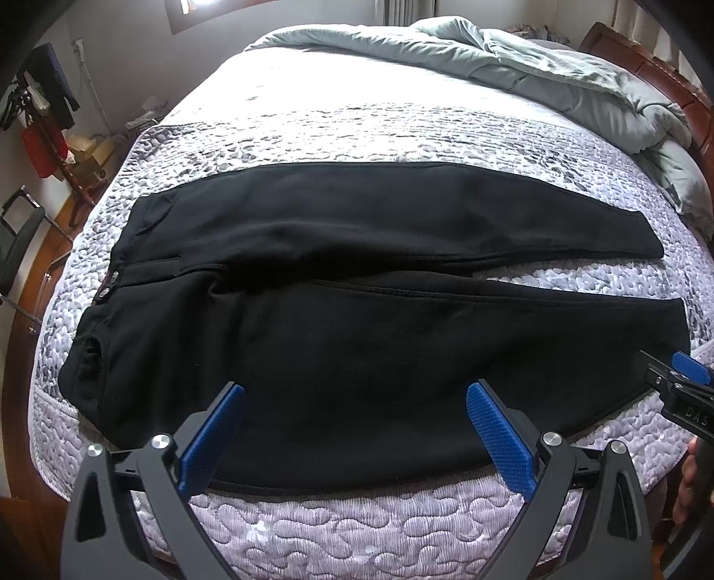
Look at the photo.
Operator: Which is further off, the surface at 284,138 or the surface at 125,239?
Robot: The surface at 284,138
Operator: Find a bed and give the pixel.
Robot: 357,531
